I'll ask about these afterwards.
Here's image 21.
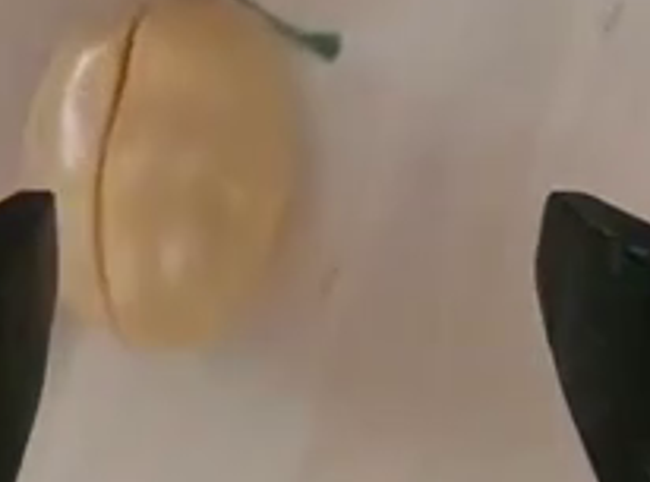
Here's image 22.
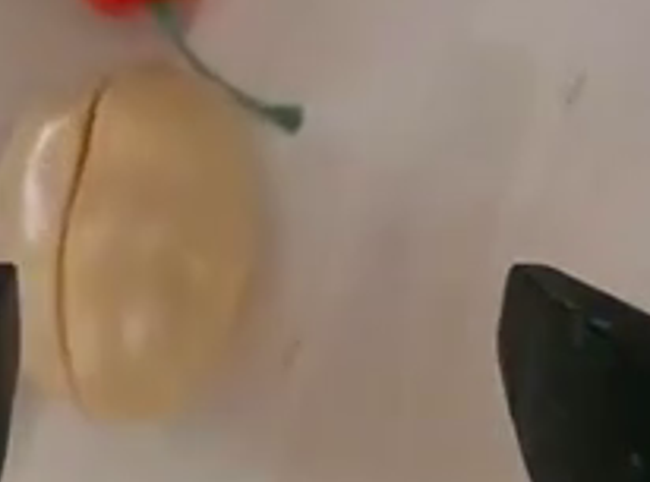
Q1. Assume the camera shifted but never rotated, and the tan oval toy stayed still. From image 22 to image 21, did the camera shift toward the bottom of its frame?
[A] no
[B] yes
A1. B

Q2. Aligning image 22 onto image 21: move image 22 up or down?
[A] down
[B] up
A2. B

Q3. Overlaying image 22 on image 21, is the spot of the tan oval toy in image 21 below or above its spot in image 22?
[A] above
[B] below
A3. A

